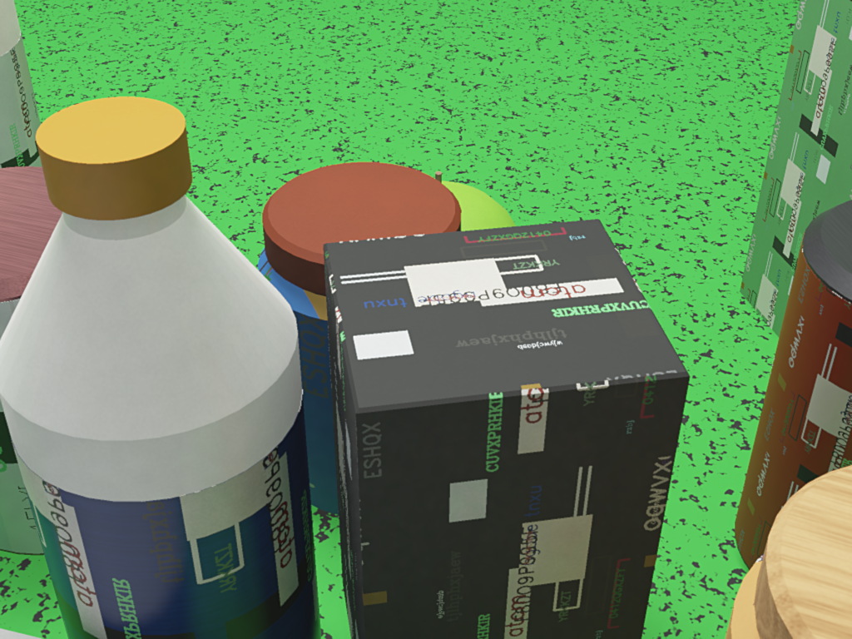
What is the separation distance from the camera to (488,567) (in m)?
0.27

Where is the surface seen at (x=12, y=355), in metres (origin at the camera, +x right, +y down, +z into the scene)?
(-0.091, 0.008, 0.248)

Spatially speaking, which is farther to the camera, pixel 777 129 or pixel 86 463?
pixel 777 129

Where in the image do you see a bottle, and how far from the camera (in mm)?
(156, 399), 237 mm

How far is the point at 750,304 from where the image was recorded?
1.622ft

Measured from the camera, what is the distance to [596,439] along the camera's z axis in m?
0.25

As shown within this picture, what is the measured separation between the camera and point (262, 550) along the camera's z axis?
27.3cm

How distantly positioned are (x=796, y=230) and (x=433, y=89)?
28.2cm

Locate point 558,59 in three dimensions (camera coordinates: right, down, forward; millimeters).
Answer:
(83, -162, 706)

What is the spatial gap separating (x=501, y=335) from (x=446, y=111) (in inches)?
16.08

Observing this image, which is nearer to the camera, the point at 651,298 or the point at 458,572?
the point at 458,572

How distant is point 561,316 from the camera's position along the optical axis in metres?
0.26

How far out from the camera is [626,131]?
2.057ft

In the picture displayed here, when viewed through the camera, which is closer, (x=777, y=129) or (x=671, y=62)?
(x=777, y=129)

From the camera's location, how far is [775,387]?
1.102ft

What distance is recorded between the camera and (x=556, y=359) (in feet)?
0.82

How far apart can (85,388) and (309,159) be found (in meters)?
0.38

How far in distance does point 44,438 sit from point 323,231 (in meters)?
0.12
